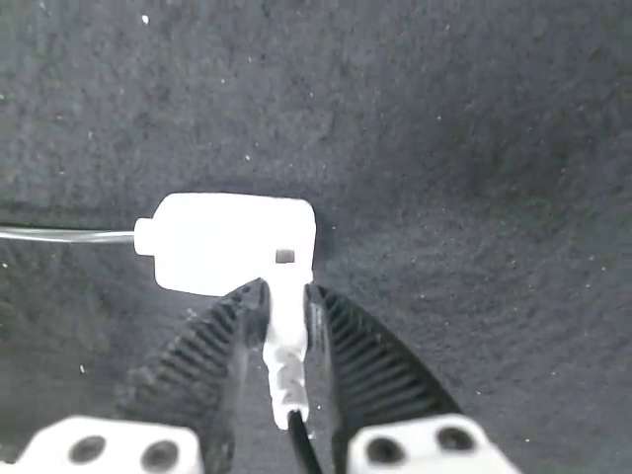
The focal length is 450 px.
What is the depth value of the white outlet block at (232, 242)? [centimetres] Looks like 14.0 cm.
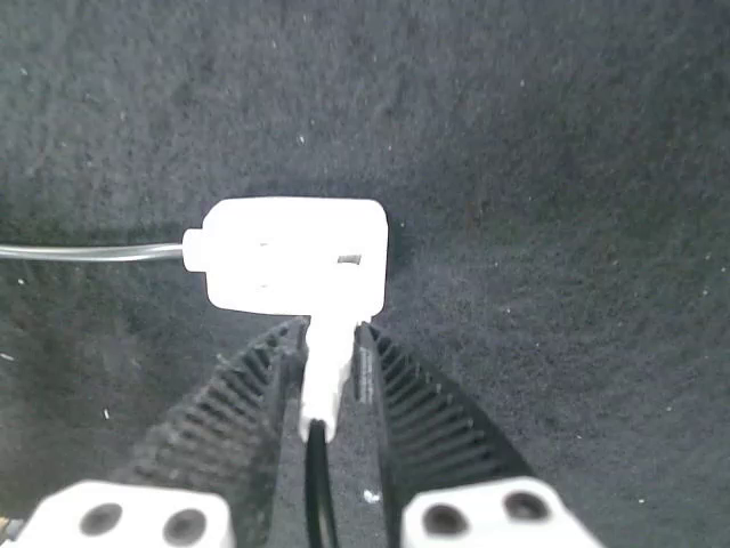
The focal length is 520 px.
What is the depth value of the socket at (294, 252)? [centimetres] Looks like 13.7 cm.
